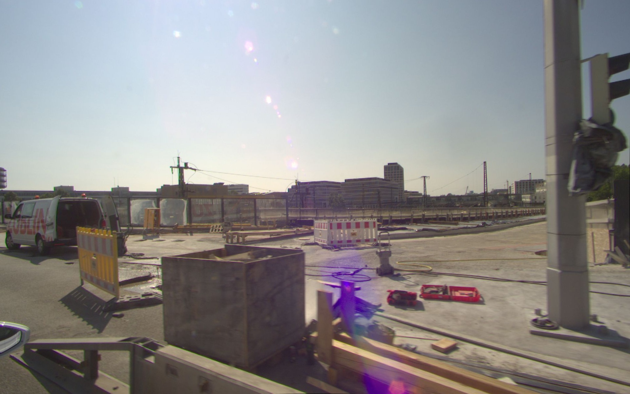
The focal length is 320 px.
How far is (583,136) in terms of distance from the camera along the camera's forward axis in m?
3.73

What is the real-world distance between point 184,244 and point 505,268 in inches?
500

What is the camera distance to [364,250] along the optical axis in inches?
490

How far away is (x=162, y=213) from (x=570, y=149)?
2055cm

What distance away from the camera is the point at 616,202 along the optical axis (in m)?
8.59

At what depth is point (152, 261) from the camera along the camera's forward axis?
964 cm

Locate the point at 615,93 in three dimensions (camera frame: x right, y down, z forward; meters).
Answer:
(3.36, -1.18, 3.61)

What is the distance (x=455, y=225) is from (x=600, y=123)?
20.5m

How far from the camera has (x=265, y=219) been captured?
21.2 meters

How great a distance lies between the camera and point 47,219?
11.2 meters

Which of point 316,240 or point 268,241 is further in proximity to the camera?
point 268,241

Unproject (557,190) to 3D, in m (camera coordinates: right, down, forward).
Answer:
(3.04, -0.15, 4.05)

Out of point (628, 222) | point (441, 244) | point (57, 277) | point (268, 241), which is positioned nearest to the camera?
point (57, 277)

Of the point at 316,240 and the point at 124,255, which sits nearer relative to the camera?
the point at 124,255

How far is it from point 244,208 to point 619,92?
18464 mm

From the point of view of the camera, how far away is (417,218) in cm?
2558

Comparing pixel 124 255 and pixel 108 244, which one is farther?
pixel 124 255

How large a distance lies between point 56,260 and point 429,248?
12.4 meters

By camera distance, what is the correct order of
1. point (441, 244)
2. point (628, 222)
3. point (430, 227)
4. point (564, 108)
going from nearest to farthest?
point (564, 108) → point (628, 222) → point (441, 244) → point (430, 227)

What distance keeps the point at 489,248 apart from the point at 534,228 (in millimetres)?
15416

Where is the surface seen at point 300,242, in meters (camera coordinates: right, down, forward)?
(-0.73, 1.88, 16.02)

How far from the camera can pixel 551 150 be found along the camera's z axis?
4.11m

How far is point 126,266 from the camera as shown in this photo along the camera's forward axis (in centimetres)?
903
